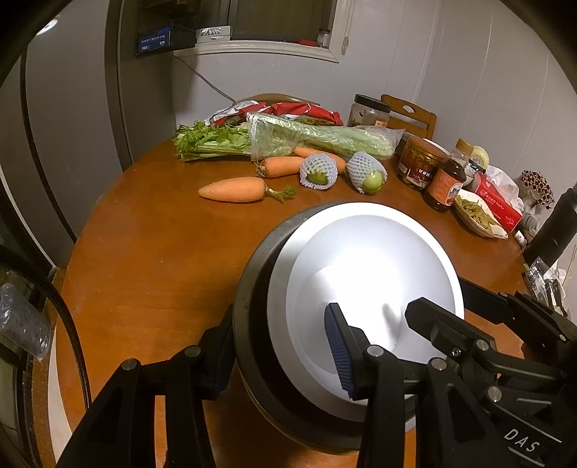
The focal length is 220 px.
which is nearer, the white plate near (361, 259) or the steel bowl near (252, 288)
The steel bowl.
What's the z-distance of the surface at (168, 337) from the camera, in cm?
Its depth is about 16.0 centimeters.
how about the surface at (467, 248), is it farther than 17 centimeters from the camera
Yep.
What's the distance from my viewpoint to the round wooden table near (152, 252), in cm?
It's about 21.4 centimeters away.
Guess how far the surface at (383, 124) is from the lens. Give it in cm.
It's 42.7 centimeters away.
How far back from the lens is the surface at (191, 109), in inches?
The camera is 39.4 inches from the surface at (191, 109).
